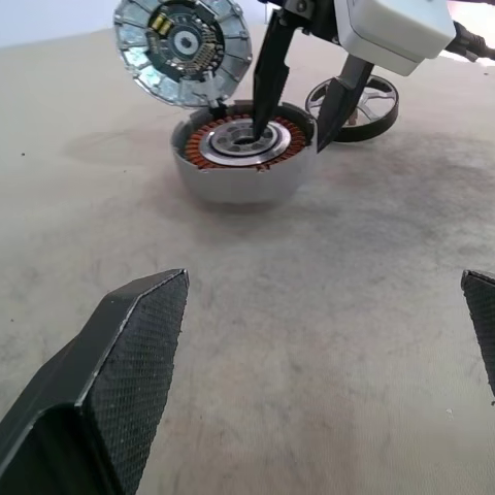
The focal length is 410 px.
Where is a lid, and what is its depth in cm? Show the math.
Location: (184, 48)
Endpoints: (121, 53), (251, 53)
Apparent span = 251 - 121 = 130 px
Real span ≈ 7.6 cm
Depth = focal length · real span / apparent span = 410 · 7.6 / 130 = 24.0 cm
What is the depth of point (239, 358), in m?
0.174
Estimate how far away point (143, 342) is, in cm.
7.5
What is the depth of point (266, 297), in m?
0.202
